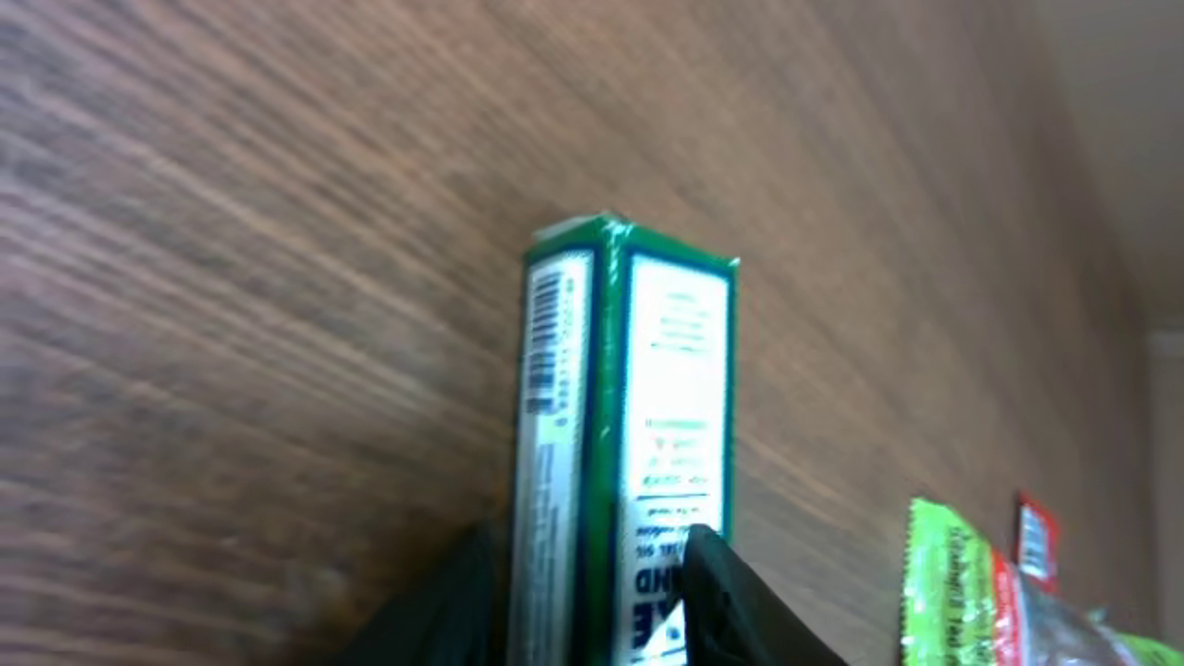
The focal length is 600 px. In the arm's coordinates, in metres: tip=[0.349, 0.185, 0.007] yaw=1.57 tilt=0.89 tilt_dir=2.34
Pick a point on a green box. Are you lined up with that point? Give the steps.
Green box: pixel (648, 426)
Where the gripper would land if lowered vertically: (584, 551)
Offset right in the image ≈ 0.005 m
Offset up in the image ≈ 0.019 m
Image right, in the arm's axes = (cos(yaw), sin(yaw)) = (cos(1.57), sin(1.57)) = (0.001, 1.000)
Image up, in the arm's axes = (-sin(yaw), cos(yaw)) = (-1.000, 0.001)
Move = offset right · image right + offset up · image up = 0.005 · (0.001, 1.000) + 0.019 · (-1.000, 0.001) = (-0.019, 0.005) m
Goal = tip + move = (0.349, 0.185) + (-0.019, 0.005) = (0.330, 0.190) m
Distance to move = √((-0.019)² + 0.005²) = 0.01965 m
Lined up (within 0.02 m)? 0.01965 < 0.02, so yes
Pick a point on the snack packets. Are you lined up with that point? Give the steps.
Snack packets: pixel (953, 574)
Where the gripper would land if lowered vertically: (584, 551)
Offset right in the image ≈ 0.178 m
Offset up in the image ≈ -0.034 m
Image right, in the arm's axes = (cos(yaw), sin(yaw)) = (cos(1.57), sin(1.57)) = (0.001, 1.000)
Image up, in the arm's axes = (-sin(yaw), cos(yaw)) = (-1.000, 0.001)
Move = offset right · image right + offset up · image up = 0.178 · (0.001, 1.000) + (-0.034) · (-1.000, 0.001) = (0.034, 0.178) m
Goal = tip + move = (0.349, 0.185) + (0.034, 0.178) = (0.383, 0.363) m
Distance to move = √(0.034² + 0.178²) = 0.181 m
Lined up (within 0.02 m)? 0.181 ≥ 0.02, so no
